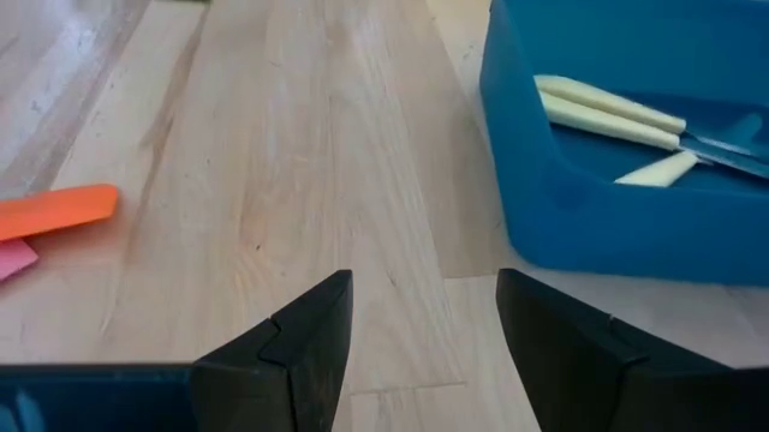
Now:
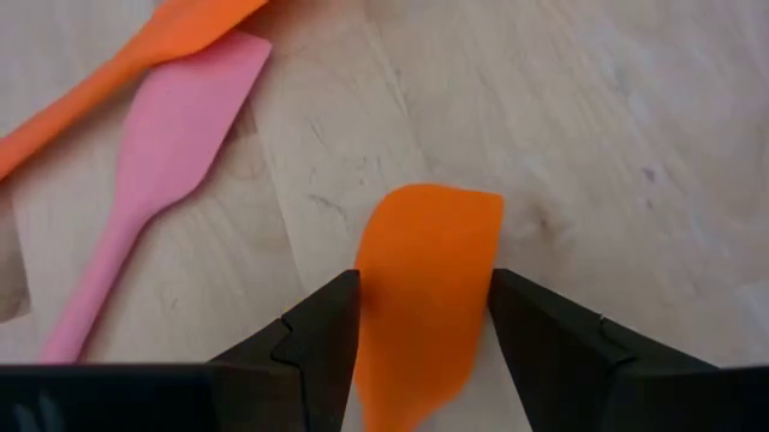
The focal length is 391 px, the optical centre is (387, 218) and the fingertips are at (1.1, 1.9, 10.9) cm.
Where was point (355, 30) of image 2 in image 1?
[107, 266]
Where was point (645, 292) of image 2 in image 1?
out of view
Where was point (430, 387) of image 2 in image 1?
out of view
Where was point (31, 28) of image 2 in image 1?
out of view
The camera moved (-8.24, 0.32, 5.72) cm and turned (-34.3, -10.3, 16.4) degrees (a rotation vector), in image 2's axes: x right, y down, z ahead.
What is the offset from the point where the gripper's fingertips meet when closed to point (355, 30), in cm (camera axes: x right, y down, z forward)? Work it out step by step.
Match in image 1: (107, 266)
Lens distortion: small
Without the rotation = (107, 266) rotated by (34.3, 10.3, -16.4) degrees = (181, 96)
Shift in x = 181 - 355 = -174 px
Pixels from centre = 181 - 387 = -206 px
Depth = (focal length · move right - pixels from centre · move ahead) / shift = (391 · (-8.24) - (-206) · 5.72) / (-174) = (-3221.84 - (-1178.32)) / (-174) = -2043.52 / (-174) = 11.7 cm
Right of the camera = (x - centre x) · depth / focal length = (355 - 387) · 11.7 / 391 = -1.0 cm
Down from the camera = (y - centre y) · depth / focal length = (30 - 218) · 11.7 / 391 = -5.6 cm
Offset = (right, down, depth) - fingertips = (-1.0, -5.6, 11.7) - (1.1, 1.9, 10.9) = (-2.1, -7.5, 0.8) cm
Is that point where the fingertips would close? no
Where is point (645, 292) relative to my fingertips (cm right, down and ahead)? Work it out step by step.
Match in image 1: out of view, so can't triangulate
Depth by eye ≈ 9.9 cm
Right of the camera = (x - centre x) · depth / focal length = (645 - 387) · 9.9 / 391 = 6.5 cm
Down from the camera = (y - centre y) · depth / focal length = (292 - 218) · 9.9 / 391 = 1.9 cm
Offset = (right, down, depth) - fingertips = (6.5, 1.9, 9.9) - (1.1, 1.9, 10.9) = (5.4, 0.0, -1.0) cm
Is that point where the fingertips would close? no
